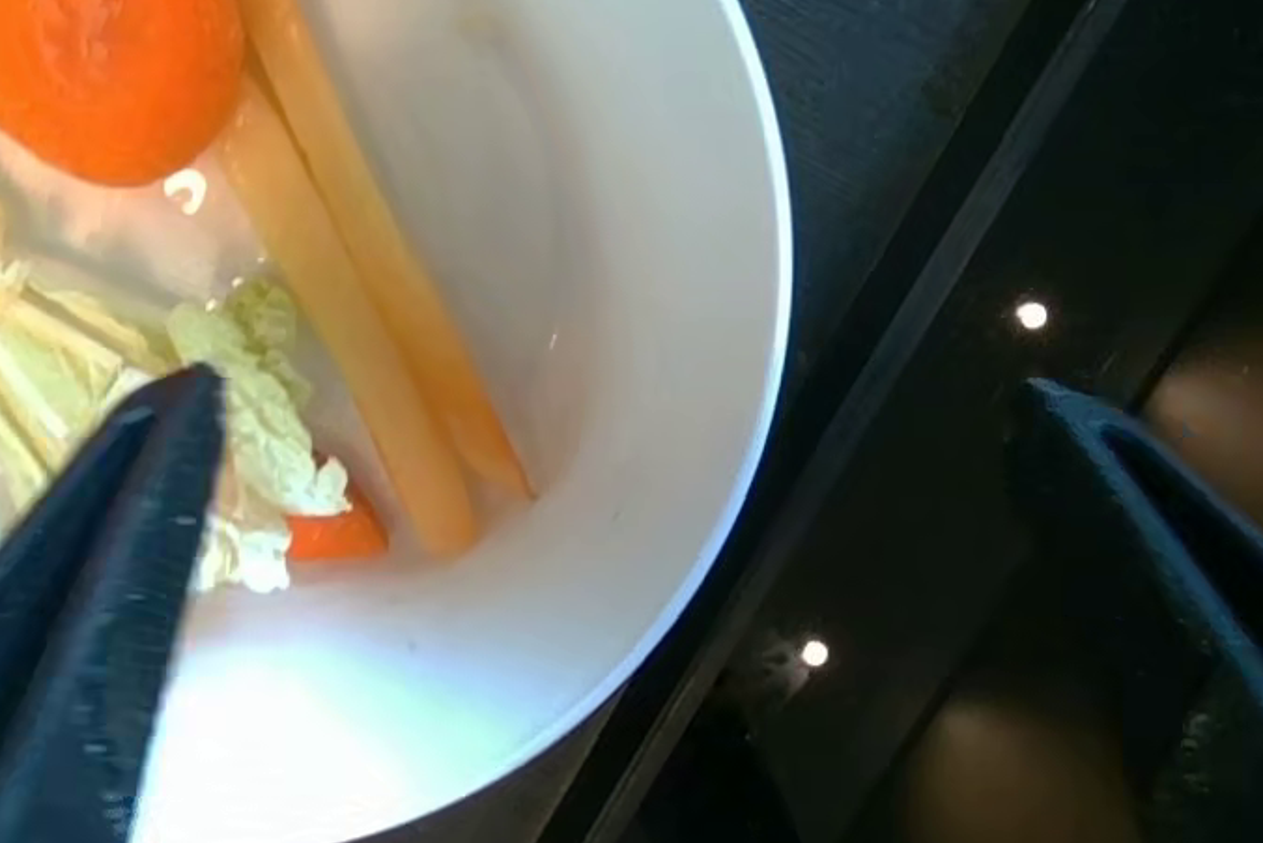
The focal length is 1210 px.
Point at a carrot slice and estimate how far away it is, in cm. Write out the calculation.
Location: (255, 146)
Endpoints: (235, 112), (465, 547)
Apparent span = √((465 - 235)² + (547 - 112)²) = 492 px
Actual span ≈ 6.2 cm
Depth = focal length × actual span / apparent span = 1210 × 6.2 / 492 = 15.2 cm
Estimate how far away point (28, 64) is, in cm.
13.9
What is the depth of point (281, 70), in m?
0.144
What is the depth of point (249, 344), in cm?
15.5
